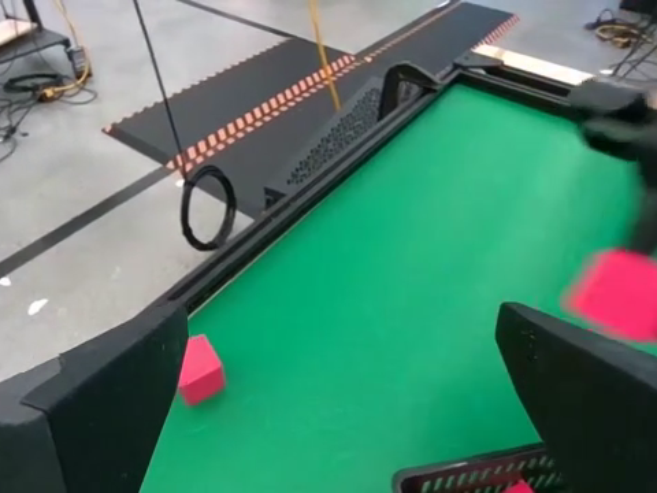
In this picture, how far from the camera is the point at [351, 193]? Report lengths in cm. I'd estimate 47.4 cm.
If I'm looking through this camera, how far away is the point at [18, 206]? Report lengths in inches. About 64.7 in from the camera.
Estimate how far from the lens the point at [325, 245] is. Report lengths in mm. Looks like 417 mm.
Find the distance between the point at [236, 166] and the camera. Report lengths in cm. The camera is 187.2 cm from the point at [236, 166].
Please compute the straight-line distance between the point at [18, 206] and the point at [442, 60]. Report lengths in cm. They're about 240.2 cm apart.
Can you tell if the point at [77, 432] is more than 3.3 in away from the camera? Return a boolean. false
